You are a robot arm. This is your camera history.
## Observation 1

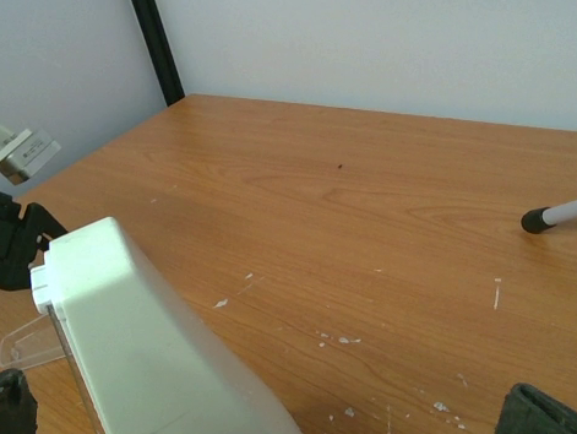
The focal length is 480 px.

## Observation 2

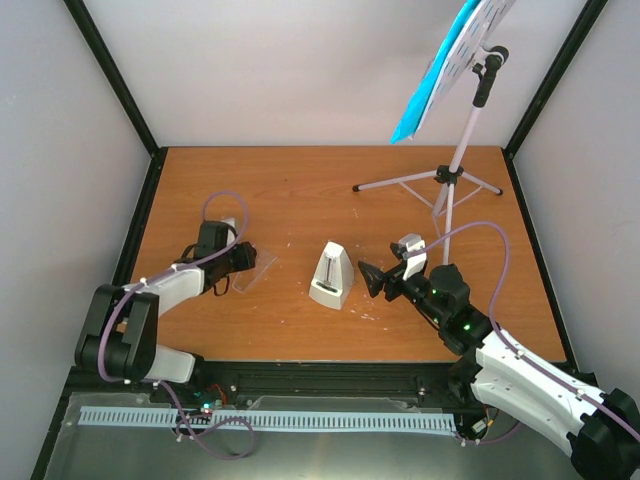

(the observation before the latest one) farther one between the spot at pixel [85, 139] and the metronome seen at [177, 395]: the spot at pixel [85, 139]
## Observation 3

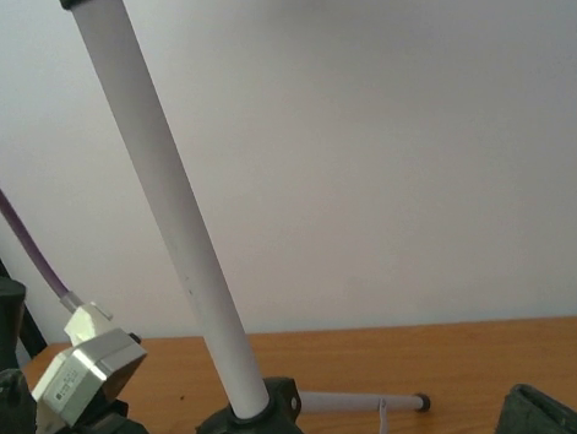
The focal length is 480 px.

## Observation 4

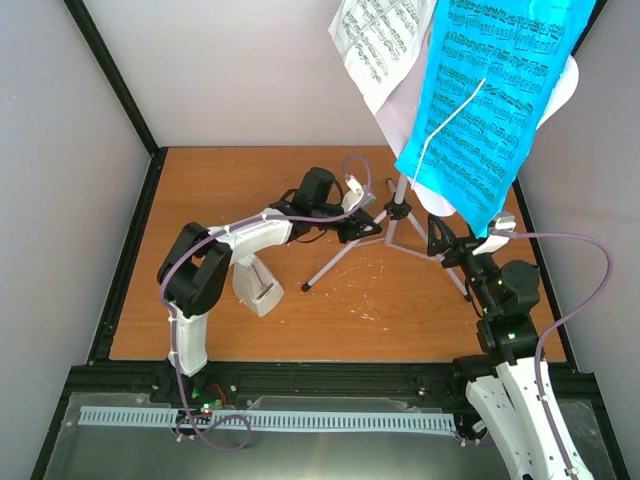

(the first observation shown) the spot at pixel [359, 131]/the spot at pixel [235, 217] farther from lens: the spot at pixel [359, 131]
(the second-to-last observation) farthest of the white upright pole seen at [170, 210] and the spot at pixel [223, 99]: the spot at pixel [223, 99]
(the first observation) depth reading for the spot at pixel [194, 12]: 0.777 meters
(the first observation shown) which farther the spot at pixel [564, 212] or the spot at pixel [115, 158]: the spot at pixel [115, 158]
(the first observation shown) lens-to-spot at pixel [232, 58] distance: 0.783 meters
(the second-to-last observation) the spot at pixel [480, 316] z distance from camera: 0.634 meters
